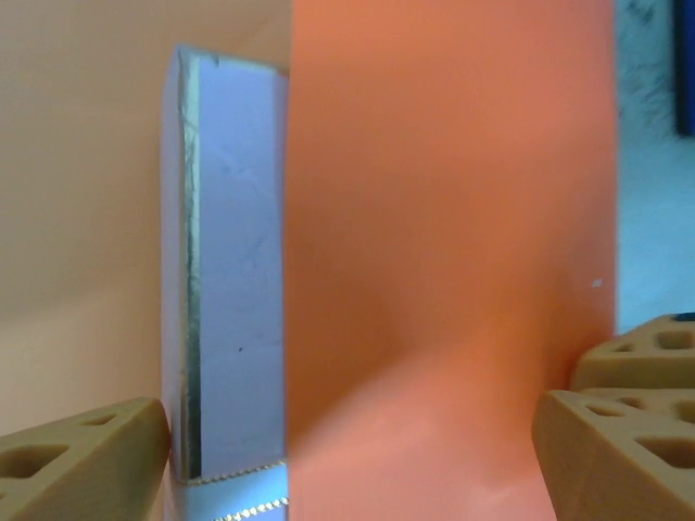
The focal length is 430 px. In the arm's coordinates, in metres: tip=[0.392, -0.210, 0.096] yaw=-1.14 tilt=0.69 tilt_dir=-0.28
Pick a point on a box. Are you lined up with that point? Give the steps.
Box: at (232, 272)
Spot straight below the gripper: (329, 401)
Gap right in the picture ≈ -0.025 m
Gap up in the picture ≈ 0.030 m
Picture right, in the arm's axes = (cos(yaw), sin(yaw)) = (cos(-1.14), sin(-1.14)) = (0.418, -0.909)
Picture up, in the arm's axes = (-sin(yaw), cos(yaw)) = (0.909, 0.418)
Move = gap right · picture right + gap up · picture up = -0.025 · (0.418, -0.909) + 0.030 · (0.909, 0.418) = (0.017, 0.035) m
Target = tip + move = (0.392, -0.210) + (0.017, 0.035) = (0.409, -0.175) m
Length of the move = √(0.017² + 0.035²) = 0.039 m
Lined up (within 0.02 m)? 0.039 ≥ 0.02, so no
